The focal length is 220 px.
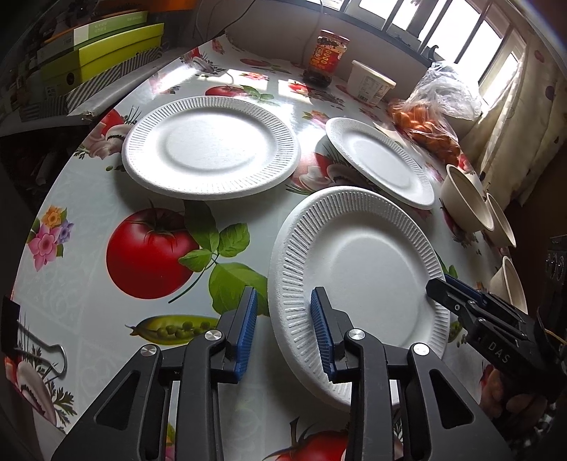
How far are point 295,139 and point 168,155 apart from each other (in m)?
0.128

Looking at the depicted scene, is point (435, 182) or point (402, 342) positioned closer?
point (402, 342)

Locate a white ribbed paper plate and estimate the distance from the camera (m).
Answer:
[358, 270], 0.155 m

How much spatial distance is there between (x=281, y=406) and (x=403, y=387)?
0.074 m

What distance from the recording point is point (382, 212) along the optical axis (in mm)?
179

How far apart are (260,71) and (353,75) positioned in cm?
22.0

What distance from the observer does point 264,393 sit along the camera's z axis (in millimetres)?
102

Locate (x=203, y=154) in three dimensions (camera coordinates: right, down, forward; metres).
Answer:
(-0.072, -0.077, 0.181)

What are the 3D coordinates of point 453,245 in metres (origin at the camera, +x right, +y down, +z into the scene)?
(0.236, 0.010, 0.232)

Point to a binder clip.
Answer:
[21, 333]

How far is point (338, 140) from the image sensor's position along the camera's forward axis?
0.759ft

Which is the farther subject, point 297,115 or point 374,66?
point 374,66

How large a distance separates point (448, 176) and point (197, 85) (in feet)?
1.354

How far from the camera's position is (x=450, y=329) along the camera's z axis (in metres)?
0.158

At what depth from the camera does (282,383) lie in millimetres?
107

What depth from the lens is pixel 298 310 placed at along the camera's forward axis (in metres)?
0.119

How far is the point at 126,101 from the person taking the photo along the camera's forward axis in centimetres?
17.6

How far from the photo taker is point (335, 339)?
77mm

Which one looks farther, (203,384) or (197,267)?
(197,267)
